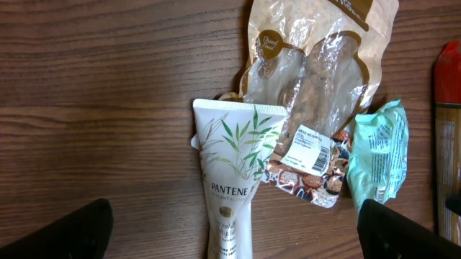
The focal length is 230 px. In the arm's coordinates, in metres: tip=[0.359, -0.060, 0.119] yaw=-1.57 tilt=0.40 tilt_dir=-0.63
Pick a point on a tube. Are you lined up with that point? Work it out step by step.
Tube: at (239, 126)
Going straight down, the gripper lands at: (199, 150)
Gap right in the picture ≈ 0.033 m
Gap up in the picture ≈ 0.021 m
Picture right, in the arm's axes = (cos(yaw), sin(yaw)) = (cos(-1.57), sin(-1.57)) = (0.001, -1.000)
Picture up, in the arm's axes = (-sin(yaw), cos(yaw)) = (1.000, 0.001)
Move = gap right × picture right + gap up × picture up = 0.033 × (0.001, -1.000) + 0.021 × (1.000, 0.001) = (0.021, -0.033) m
Target = tip + move = (0.359, -0.060) + (0.021, -0.033) = (0.380, -0.093) m
Distance to move = √(0.021² + (-0.033)²) = 0.039 m
Lined up (within 0.02 m)? 0.039 ≥ 0.02, so no
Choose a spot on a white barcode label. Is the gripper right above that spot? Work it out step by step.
White barcode label: at (306, 157)
Going straight down, the gripper lands at: (199, 150)
Gap right in the picture ≈ 0.098 m
Gap up in the picture ≈ -0.009 m
Picture right, in the arm's axes = (cos(yaw), sin(yaw)) = (cos(-1.57), sin(-1.57)) = (0.001, -1.000)
Picture up, in the arm's axes = (-sin(yaw), cos(yaw)) = (1.000, 0.001)
Move = gap right × picture right + gap up × picture up = 0.098 × (0.001, -1.000) + (-0.009) × (1.000, 0.001) = (-0.009, -0.098) m
Target = tip + move = (0.359, -0.060) + (-0.009, -0.098) = (0.350, -0.158) m
Distance to move = √((-0.009)² + (-0.098)²) = 0.098 m
Lined up (within 0.02 m)? 0.098 ≥ 0.02, so no
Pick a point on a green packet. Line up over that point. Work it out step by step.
Green packet: at (377, 173)
Going straight down, the gripper lands at: (199, 150)
Gap right in the picture ≈ 0.181 m
Gap up in the picture ≈ -0.030 m
Picture right, in the arm's axes = (cos(yaw), sin(yaw)) = (cos(-1.57), sin(-1.57)) = (0.001, -1.000)
Picture up, in the arm's axes = (-sin(yaw), cos(yaw)) = (1.000, 0.001)
Move = gap right × picture right + gap up × picture up = 0.181 × (0.001, -1.000) + (-0.030) × (1.000, 0.001) = (-0.030, -0.181) m
Target = tip + move = (0.359, -0.060) + (-0.030, -0.181) = (0.329, -0.241) m
Distance to move = √((-0.030)² + (-0.181)²) = 0.183 m
Lined up before the move (within 0.02 m)? 0.183 ≥ 0.02, so no
